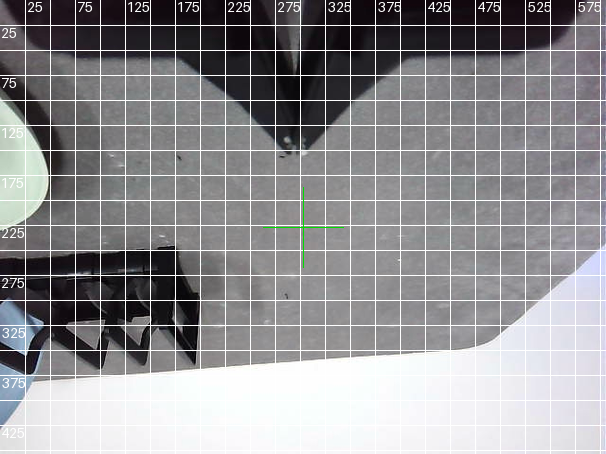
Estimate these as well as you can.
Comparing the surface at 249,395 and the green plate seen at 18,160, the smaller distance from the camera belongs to the green plate seen at 18,160.
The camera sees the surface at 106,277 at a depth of 398 mm.
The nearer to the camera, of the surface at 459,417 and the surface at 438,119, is the surface at 438,119.
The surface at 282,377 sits 736 mm from the camera.
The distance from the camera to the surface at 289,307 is 544 mm.
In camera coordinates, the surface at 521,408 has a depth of 700 mm.
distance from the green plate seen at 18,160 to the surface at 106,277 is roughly 149 mm
